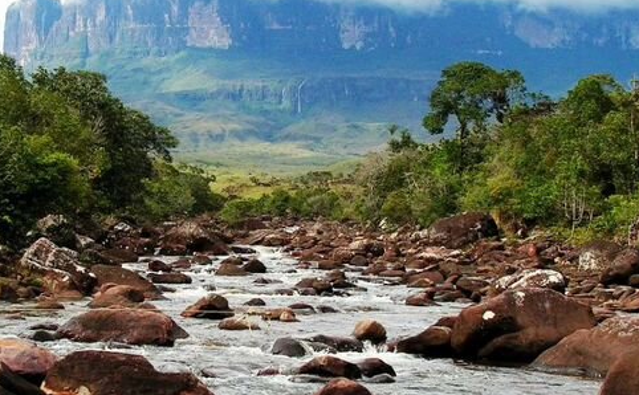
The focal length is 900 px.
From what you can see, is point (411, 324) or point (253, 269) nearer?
point (411, 324)

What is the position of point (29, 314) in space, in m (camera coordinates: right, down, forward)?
(-8.80, 3.57, 26.99)

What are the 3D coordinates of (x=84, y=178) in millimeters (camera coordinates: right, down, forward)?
(-14511, -1181, 54898)

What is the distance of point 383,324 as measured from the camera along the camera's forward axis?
93.1ft

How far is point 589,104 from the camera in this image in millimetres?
64992

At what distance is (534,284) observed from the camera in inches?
1305

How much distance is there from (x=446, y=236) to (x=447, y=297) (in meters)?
25.5

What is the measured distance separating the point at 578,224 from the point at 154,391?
155 feet

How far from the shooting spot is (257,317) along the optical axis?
93.3 ft

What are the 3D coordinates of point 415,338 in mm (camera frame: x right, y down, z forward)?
(2379, 3511, 22733)

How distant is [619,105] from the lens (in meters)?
64.0

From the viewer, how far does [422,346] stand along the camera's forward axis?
2249 centimetres

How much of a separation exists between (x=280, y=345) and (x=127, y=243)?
41.4 m

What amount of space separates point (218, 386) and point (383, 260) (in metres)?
39.3

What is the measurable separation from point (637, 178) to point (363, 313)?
3120cm

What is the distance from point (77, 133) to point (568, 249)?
102ft

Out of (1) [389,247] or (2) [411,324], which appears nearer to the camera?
(2) [411,324]

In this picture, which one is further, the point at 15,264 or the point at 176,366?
the point at 15,264

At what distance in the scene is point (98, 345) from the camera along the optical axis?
822 inches

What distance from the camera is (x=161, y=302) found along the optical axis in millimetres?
32380

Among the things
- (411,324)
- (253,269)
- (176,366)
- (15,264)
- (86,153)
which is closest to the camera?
(176,366)

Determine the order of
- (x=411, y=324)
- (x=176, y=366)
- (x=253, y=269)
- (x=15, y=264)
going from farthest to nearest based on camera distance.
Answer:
(x=253, y=269), (x=15, y=264), (x=411, y=324), (x=176, y=366)

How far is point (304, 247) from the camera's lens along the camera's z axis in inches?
2754
